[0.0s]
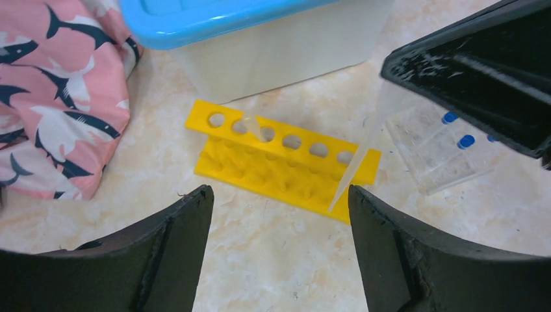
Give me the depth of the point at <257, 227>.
38.2 cm
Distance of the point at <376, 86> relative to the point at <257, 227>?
27.9 cm
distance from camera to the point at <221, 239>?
38.0 cm
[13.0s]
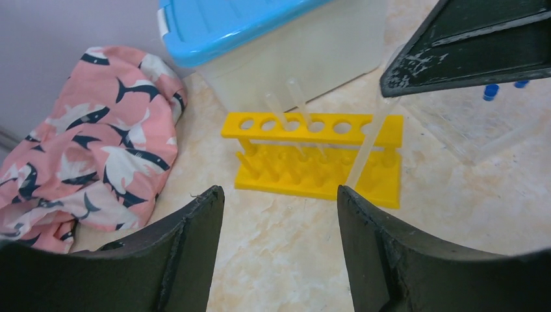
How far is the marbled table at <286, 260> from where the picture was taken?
35.6 cm
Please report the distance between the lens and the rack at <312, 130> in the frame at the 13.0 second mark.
35.0 cm
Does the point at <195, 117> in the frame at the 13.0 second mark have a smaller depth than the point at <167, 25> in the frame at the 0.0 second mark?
no
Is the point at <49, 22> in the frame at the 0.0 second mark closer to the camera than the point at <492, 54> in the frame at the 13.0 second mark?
no
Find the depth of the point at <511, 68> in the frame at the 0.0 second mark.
11.6 cm
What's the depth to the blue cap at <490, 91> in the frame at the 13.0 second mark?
39.4 cm
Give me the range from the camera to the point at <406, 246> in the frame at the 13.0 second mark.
7.2 cm
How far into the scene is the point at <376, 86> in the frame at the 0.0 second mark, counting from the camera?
43.6 cm
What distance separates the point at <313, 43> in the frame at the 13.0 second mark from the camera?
39.3 cm
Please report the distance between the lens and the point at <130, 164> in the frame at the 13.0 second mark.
45.1 cm
